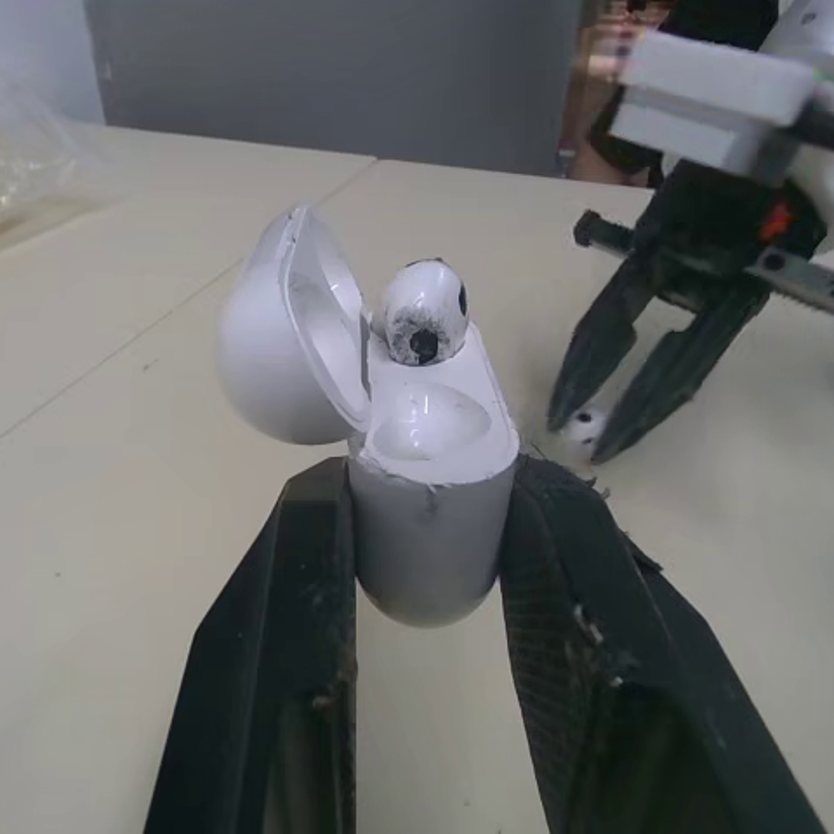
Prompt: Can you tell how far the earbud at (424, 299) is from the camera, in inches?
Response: About 3.4in from the camera.

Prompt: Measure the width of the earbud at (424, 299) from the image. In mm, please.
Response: I'd say 11mm.

